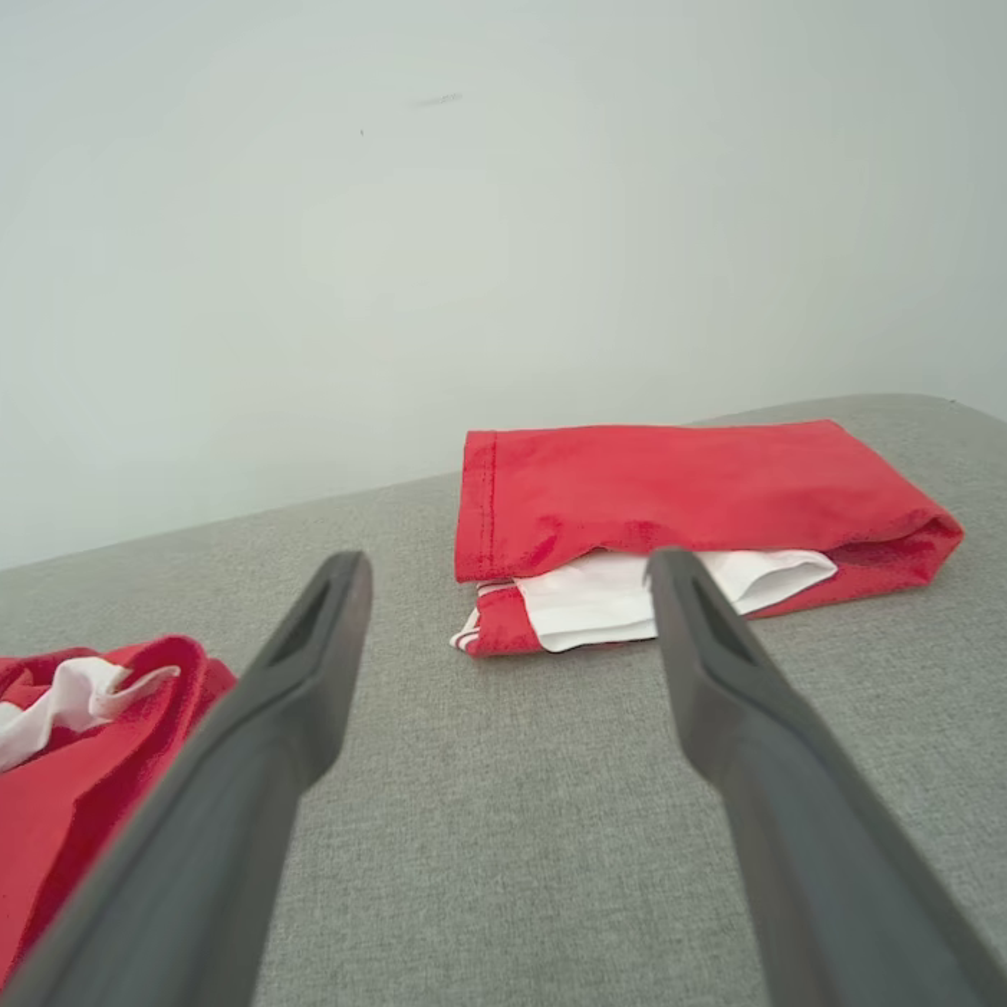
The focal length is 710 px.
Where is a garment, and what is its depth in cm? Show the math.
Pixel: (782, 486)
Opposite edges: (456, 544), (957, 523)
Size in the image = √((957 - 456)² + (544 - 523)²) = 501 px
True size ≈ 19.9 cm
Depth = focal length × true size / size in the image = 710 × 19.9 / 501 = 28.2 cm
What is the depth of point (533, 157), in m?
0.486
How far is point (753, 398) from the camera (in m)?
0.578
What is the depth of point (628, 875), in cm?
19.7
